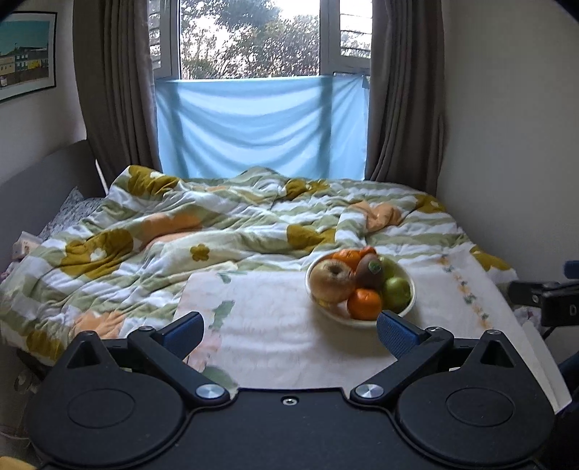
Question: The sticker near <374, 266> or the rumpled striped quilt near <217, 224>, farther from camera?
Answer: The rumpled striped quilt is the more distant one.

Question: distance from camera to the large brownish apple near <331, 280> (centimetres)?
Answer: Looks like 39.6 centimeters.

Question: Where along the depth axis is point <341, 193>, counting from the camera (centimetres)?
Answer: Its depth is about 124.6 centimeters.

Question: How much distance lies between the rumpled striped quilt near <217, 224> and the large brownish apple near <331, 280>, point to point (centimetres)?
Answer: Roughly 72.0 centimeters.

Question: Which one is more distant from the lens: point <91, 124> or the floral cloth near <275, 325>?
Answer: Point <91, 124> is deeper.

Question: How far from the camera would you say point <346, 213> is (centimetres)?
Answer: 101.0 centimeters.

